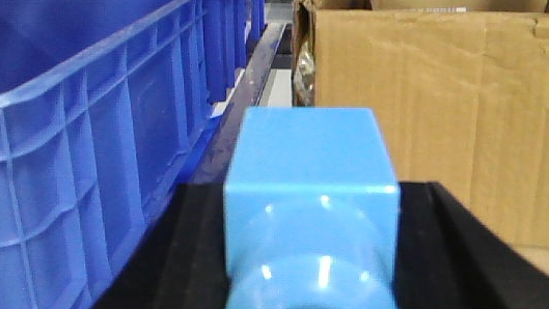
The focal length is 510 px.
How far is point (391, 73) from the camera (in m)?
0.34
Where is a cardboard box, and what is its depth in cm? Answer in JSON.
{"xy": [509, 108], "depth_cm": 33.0}
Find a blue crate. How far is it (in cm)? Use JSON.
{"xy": [89, 103], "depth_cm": 31.8}
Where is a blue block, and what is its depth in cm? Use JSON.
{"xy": [312, 190], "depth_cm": 8.9}
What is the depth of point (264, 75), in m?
0.78
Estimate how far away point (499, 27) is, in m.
0.32
